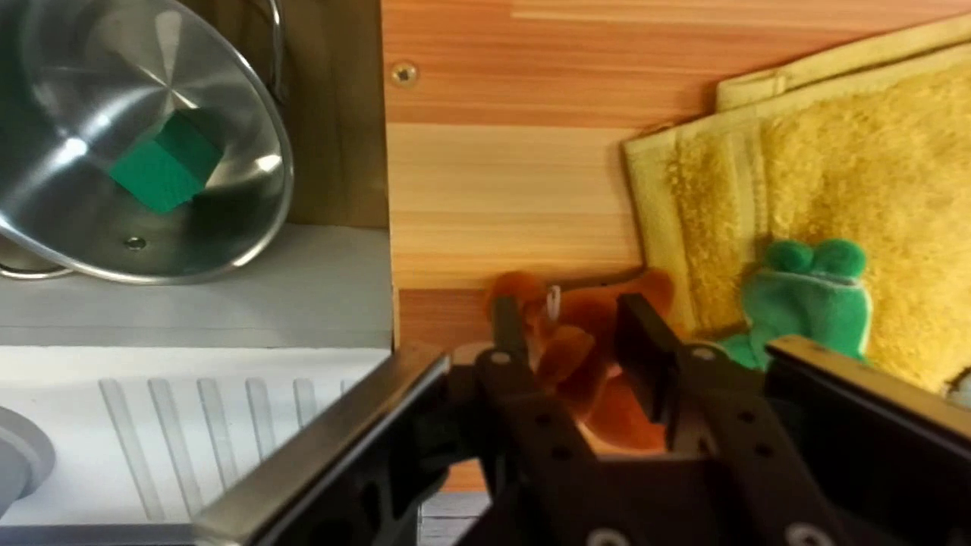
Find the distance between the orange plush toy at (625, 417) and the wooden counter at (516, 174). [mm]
82 mm.
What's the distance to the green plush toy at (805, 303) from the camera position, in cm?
16.8 cm.
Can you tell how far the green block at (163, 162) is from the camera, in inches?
9.1 in.
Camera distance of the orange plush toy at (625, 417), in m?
0.165 m.
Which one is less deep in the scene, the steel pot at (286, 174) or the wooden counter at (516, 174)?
The wooden counter.
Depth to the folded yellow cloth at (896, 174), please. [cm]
17.4 cm.
